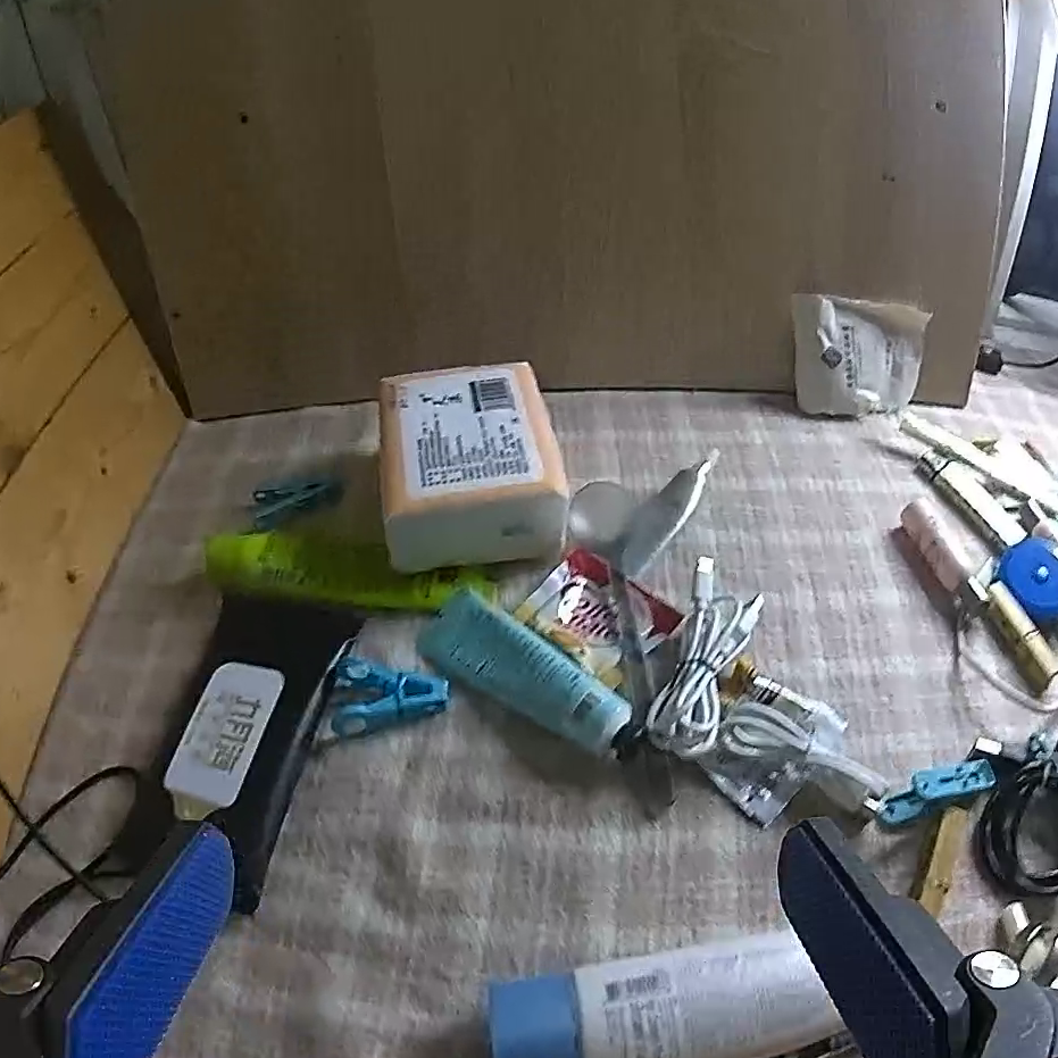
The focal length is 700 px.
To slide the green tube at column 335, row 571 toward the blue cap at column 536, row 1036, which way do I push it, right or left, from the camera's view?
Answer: right
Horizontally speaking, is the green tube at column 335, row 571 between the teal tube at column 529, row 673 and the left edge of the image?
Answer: yes
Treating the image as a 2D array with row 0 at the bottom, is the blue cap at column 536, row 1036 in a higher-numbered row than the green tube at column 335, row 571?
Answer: no
